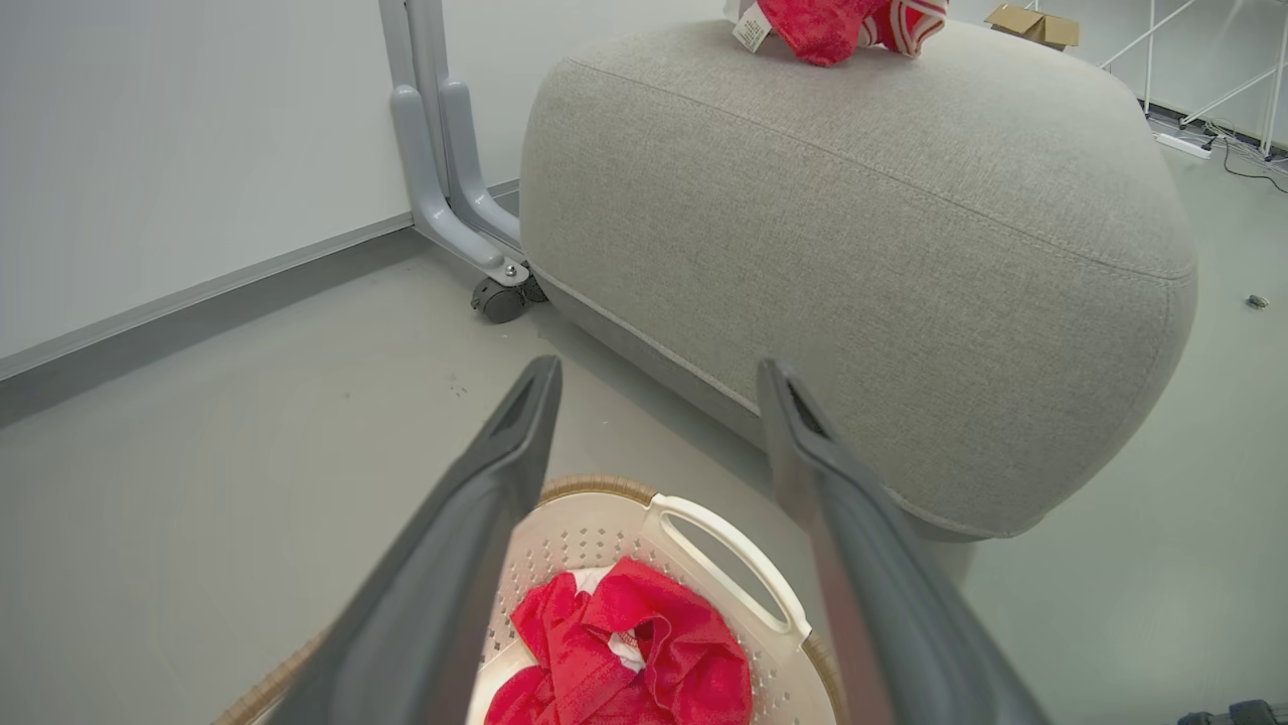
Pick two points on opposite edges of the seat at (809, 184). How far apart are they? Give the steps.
Real size: about 49.4 cm
Edges: (574, 56), (1168, 380)
Size in the image = sqrt((1168 - 574)^2 + (380 - 56)^2) = 677 px
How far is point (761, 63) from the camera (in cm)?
38.8
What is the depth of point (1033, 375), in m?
0.291
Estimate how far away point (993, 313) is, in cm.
29.3
